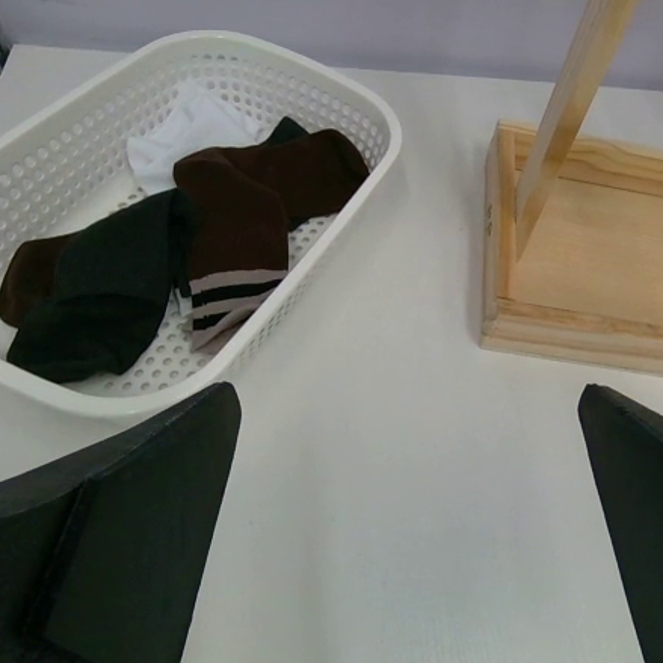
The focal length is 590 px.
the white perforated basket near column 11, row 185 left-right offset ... Left: 30 cm.
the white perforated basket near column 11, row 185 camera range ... 42 cm.
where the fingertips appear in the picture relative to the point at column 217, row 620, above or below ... Above.
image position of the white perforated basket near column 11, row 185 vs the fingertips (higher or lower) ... Higher.
